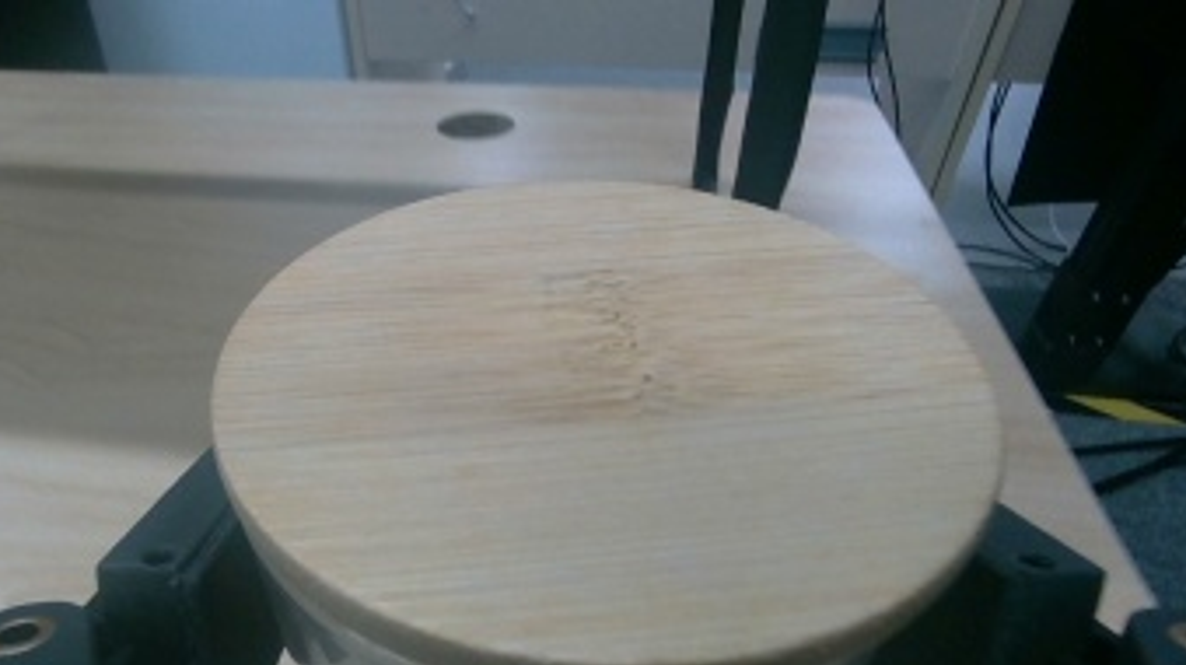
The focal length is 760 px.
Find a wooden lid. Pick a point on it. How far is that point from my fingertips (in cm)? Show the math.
Where the fingertips would meet: at (545, 464), depth ~ 11.2 cm
Wooden lid: at (606, 428), depth ~ 6.7 cm
Forward = object depth - fingertip depth = 6.7 - 11.2 = -4.5 cm
Right of the fingertips ~ 0.2 cm
Down from the fingertips ~ -0.6 cm
Total distance = sqrt(forward**2 + right**2 + down**2) = sqrt((-4.5)**2 + 0.2**2 + (-0.6)**2) = 4.5 cm
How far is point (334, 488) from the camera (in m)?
0.062
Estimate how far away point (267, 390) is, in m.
0.071
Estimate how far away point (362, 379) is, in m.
0.072
